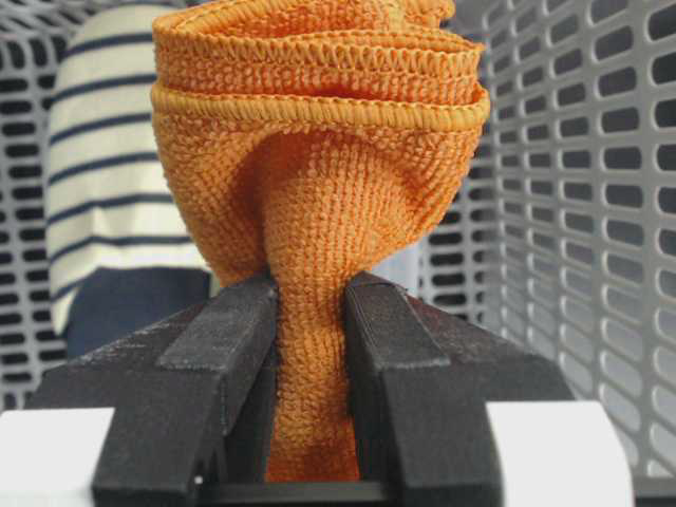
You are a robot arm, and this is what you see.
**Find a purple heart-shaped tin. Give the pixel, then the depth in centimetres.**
not visible

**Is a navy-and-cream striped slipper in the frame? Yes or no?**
yes

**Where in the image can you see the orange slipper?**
orange slipper not found

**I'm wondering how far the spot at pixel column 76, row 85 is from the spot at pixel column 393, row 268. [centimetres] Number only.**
17.6

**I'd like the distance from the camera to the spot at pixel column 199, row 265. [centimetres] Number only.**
30.2

